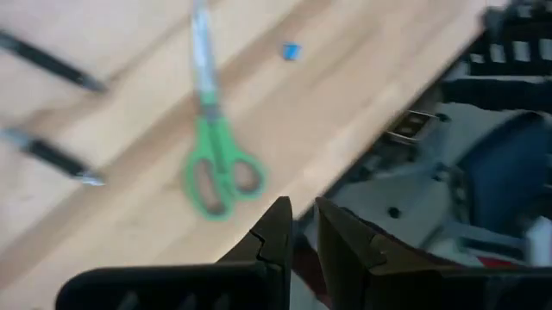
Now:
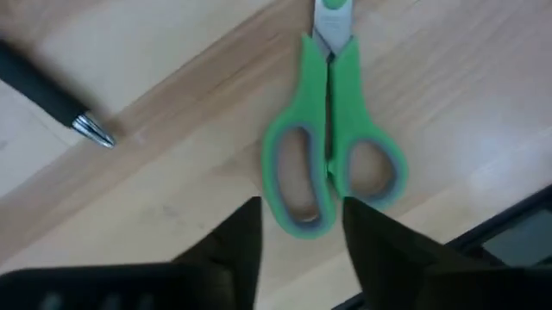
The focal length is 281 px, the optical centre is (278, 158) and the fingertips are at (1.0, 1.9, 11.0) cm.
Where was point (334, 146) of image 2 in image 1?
[223, 166]
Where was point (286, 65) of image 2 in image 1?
[190, 129]
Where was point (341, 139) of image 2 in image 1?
[227, 161]
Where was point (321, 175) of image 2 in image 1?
[220, 184]
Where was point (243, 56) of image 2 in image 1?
[166, 128]
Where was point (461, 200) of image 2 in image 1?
[301, 184]
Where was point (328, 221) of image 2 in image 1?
[229, 209]
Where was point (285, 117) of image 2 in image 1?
[193, 155]
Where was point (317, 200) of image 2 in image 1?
[221, 199]
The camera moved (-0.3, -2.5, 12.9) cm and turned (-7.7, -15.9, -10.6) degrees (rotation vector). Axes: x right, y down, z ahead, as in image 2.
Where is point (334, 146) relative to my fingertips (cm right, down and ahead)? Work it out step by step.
Same point in image 1: (223, 166)
Lens distortion: small
Corrected for the turn = (223, 166) rotated by (7.7, 15.9, 10.6) degrees = (304, 125)
Parallax in x = 304 − 334 = -30 px
Pixels from centre = 304 − 278 = 26 px
Depth = (focal length × move right − pixels from centre × move ahead) / parallax = (281 × (-0.3) − 26 × 12.9) / (-30) = (-84.3 − 335.4) / (-30) = -419.7 / (-30) = 14.0 cm
Right of the camera = (x − centre x) × depth / focal length = (334 − 278) × 14.0 / 281 = 2.8 cm
Down from the camera = (y − centre y) × depth / focal length = (146 − 158) × 14.0 / 281 = -0.6 cm
Offset = (right, down, depth) − fingertips = (2.8, -0.6, 14.0) − (1.0, 1.9, 11.0) = (1.8, -2.5, 3.0) cm
Would the fingertips close on that exact spot? no
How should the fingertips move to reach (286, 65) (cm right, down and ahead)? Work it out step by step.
Same point in image 1: (190, 129)
Lens distortion: small
Corrected for the turn = (190, 129) rotated by (7.7, 15.9, 10.6) degrees = (279, 84)
Parallax in y = 84 − 65 = 19 px
Pixels from centre = 84 − 158 = -74 px
Depth = (focal length × move down − pixels from centre × move ahead) / parallax = (281 × (-2.5) − (-74) × 12.9) / 19 = (-702.5 − (-954.6)) / 19 = 252.1 / 19 = 13.3 cm
Right of the camera = (x − centre x) × depth / focal length = (286 − 278) × 13.3 / 281 = 0.4 cm
Down from the camera = (y − centre y) × depth / focal length = (65 − 158) × 13.3 / 281 = -4.4 cm
Offset = (right, down, depth) − fingertips = (0.4, -4.4, 13.3) − (1.0, 1.9, 11.0) = (-0.6, -6.3, 2.3) cm
Would the fingertips close on that exact spot? no
